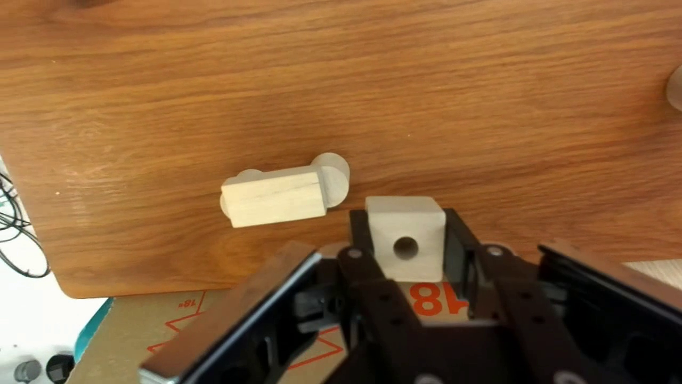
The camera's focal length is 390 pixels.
At what distance from the camera does pixel <340, 199> appear, in centimetres?
=> 25.0
How far is the back blocks at <274, 199> from me, looking through this camera, in centimetres?
=> 23.5
What's the camera's distance to pixel <333, 217>, in centimetres?
=> 28.7
From the camera, how far is pixel <411, 191>, in centimetres?
=> 27.5
What distance is pixel <320, 46> from the camera at, in centimetres?
=> 24.5
